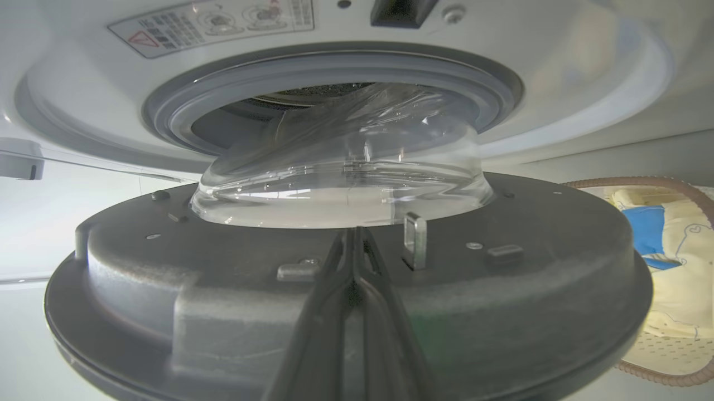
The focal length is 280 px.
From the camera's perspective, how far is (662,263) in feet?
1.056

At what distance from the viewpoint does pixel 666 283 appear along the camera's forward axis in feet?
1.030

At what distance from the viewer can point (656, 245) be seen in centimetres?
32.6

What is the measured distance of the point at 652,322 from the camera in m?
0.338

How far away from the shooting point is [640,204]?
35.9 centimetres

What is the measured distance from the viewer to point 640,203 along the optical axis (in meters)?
0.358
